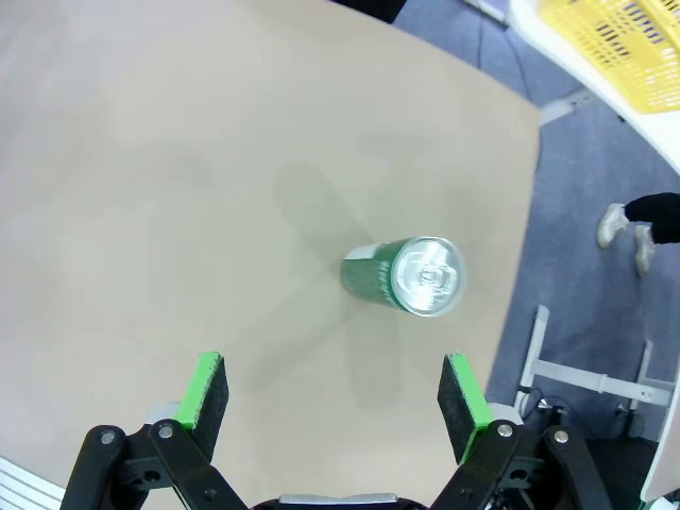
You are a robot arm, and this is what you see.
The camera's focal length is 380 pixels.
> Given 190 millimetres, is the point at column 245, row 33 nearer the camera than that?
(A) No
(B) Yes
(A)
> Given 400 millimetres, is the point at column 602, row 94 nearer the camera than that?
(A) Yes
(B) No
(B)
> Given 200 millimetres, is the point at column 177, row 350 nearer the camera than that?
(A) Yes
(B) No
(B)
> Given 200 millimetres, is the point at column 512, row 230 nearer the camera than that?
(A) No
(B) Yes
(A)
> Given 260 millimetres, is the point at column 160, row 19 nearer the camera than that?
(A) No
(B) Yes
(A)
